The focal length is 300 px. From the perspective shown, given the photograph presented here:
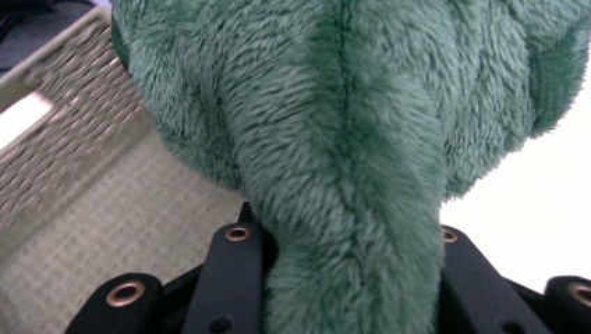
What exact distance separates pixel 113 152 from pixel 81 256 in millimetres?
109

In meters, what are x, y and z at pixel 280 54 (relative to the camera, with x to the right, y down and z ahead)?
(-0.004, -0.027, 0.072)

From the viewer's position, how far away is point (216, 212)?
0.980 feet

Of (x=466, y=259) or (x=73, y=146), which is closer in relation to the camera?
(x=466, y=259)

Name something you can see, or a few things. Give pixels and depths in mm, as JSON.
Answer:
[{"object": "plush toy", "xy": [349, 139], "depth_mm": 69}]

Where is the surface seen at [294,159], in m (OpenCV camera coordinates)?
(0.000, -0.002, 0.070)

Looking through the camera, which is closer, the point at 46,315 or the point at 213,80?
the point at 213,80

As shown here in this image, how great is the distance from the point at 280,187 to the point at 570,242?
335 millimetres

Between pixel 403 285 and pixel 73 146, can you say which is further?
pixel 73 146

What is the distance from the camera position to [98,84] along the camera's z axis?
0.28 metres

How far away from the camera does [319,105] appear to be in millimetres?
70

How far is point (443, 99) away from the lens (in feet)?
0.25

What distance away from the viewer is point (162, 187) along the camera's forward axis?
0.31 m

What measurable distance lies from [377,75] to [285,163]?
29mm

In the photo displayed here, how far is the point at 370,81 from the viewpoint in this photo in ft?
0.23

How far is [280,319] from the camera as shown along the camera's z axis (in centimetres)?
6.2

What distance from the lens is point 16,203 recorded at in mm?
298
